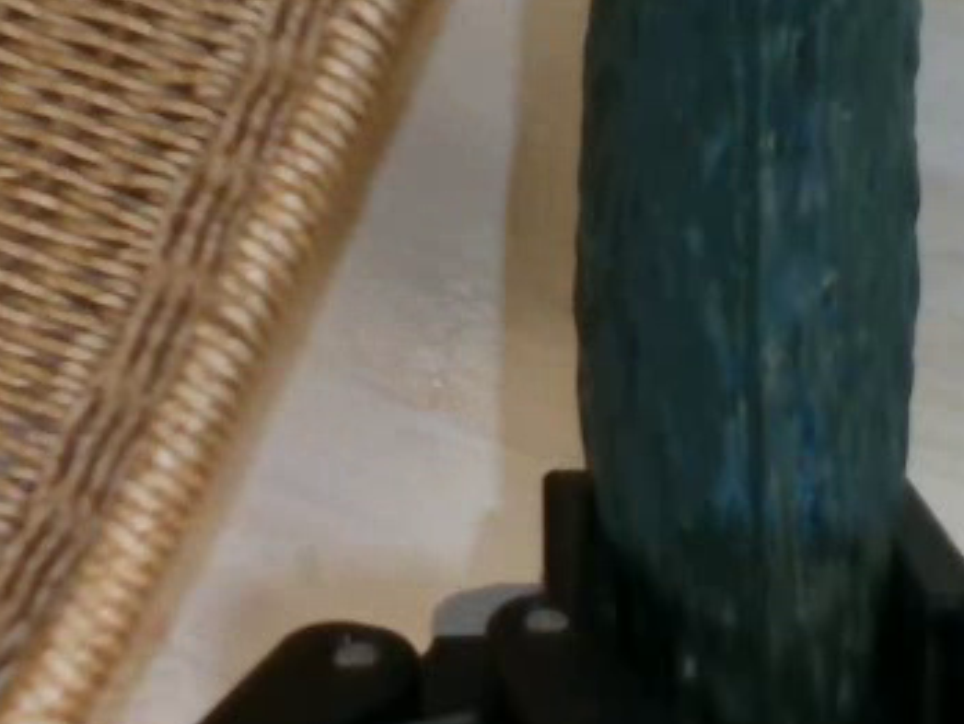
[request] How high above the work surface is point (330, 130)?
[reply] 0.078 meters
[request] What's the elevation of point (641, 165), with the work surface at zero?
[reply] 0.132 meters
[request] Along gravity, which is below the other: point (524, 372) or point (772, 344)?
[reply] Point (524, 372)
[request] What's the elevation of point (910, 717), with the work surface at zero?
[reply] 0.119 meters
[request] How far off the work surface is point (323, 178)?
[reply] 0.076 meters
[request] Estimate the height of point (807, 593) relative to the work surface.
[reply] 0.126 meters
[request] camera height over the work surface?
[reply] 0.279 meters
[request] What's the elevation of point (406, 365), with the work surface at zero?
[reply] 0.000 meters
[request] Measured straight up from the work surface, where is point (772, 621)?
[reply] 0.126 meters
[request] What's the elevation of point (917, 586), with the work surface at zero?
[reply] 0.125 meters
